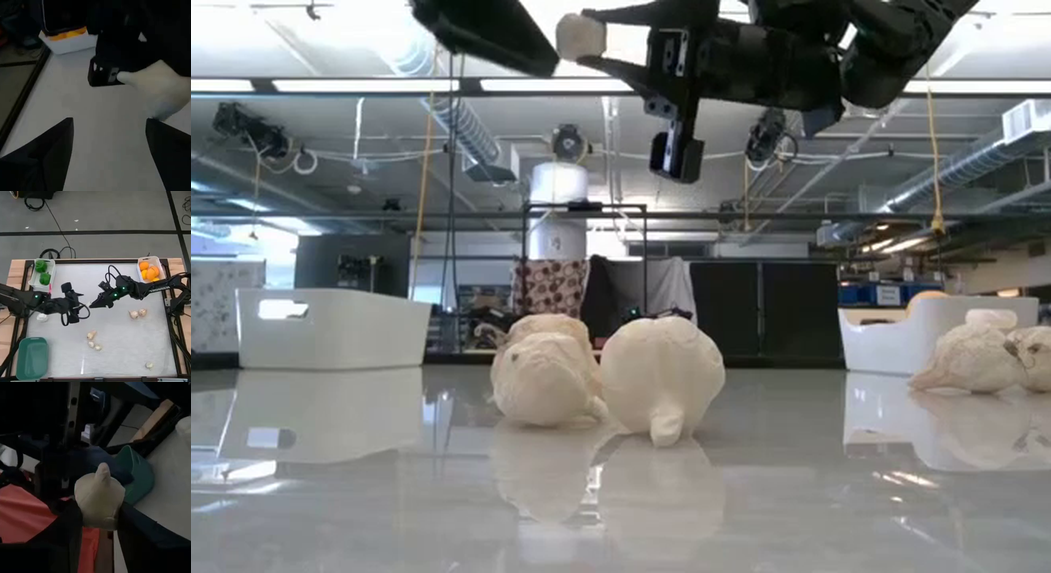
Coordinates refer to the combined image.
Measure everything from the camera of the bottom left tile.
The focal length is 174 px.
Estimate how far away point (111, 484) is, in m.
0.10
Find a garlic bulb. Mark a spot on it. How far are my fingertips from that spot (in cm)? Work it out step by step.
Where the fingertips would meet: pixel (100, 508), depth ≈ 10.9 cm
Garlic bulb: pixel (98, 496), depth ≈ 9.8 cm
Forward = object depth − fingertip depth = 9.8 − 10.9 = -1.1 cm
Right of the fingertips ≈ -0.3 cm
Down from the fingertips ≈ -0.8 cm
Distance = √(forward² + right² + down²) = √((-1.1)² + (-0.3)² + (-0.8)²) = 1.4 cm
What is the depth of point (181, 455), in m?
0.39
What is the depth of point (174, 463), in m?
0.40
